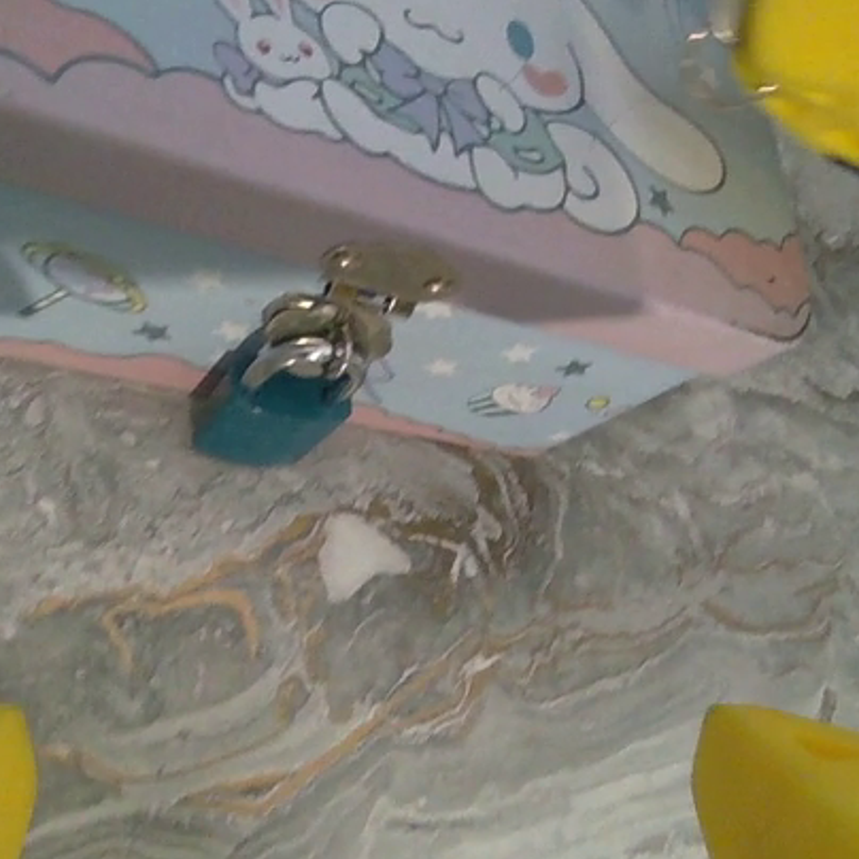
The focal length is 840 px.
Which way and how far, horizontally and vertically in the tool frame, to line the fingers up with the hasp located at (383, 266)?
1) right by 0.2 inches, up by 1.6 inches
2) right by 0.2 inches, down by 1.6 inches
1
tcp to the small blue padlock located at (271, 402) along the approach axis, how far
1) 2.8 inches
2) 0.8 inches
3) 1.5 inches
1
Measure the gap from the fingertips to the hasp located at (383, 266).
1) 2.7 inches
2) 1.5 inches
1
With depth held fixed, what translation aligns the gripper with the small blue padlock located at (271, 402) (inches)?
Left by 0.6 inches, up by 0.4 inches
